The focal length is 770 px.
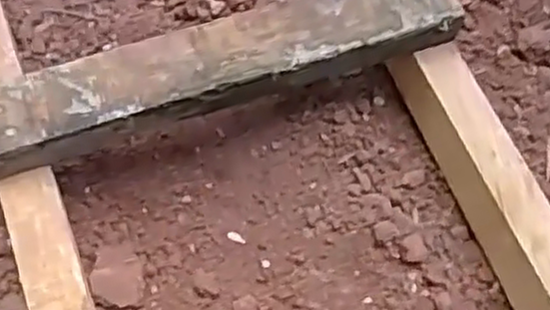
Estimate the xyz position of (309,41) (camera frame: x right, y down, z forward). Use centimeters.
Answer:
(2.7, -8.9, 59.9)

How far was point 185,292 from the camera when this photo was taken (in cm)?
60.9

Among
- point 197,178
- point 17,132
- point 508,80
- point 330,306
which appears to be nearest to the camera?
point 17,132

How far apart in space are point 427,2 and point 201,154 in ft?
0.752

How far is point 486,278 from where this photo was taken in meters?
0.625

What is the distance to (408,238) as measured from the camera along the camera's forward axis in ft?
2.073

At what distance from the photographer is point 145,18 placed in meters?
0.730

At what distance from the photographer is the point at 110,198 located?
2.151ft

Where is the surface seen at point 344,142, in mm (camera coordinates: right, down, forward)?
(60, -11, 672)

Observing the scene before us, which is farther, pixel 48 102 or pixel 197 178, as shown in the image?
pixel 197 178

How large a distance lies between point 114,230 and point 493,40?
1.323 feet

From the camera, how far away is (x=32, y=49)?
703 mm

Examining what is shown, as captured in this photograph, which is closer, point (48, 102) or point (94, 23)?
point (48, 102)

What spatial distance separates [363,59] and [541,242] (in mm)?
195

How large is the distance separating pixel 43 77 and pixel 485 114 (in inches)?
13.63

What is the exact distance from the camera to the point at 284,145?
0.675 meters

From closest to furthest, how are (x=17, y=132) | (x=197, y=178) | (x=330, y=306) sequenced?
(x=17, y=132) → (x=330, y=306) → (x=197, y=178)

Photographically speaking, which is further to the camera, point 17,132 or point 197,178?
point 197,178

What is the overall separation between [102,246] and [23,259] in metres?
0.104

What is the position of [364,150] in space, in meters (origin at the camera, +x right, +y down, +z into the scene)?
(0.077, -0.004, 0.670)

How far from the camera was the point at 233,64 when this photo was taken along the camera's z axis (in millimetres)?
586

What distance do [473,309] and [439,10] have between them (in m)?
0.237

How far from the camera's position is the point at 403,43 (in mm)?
627
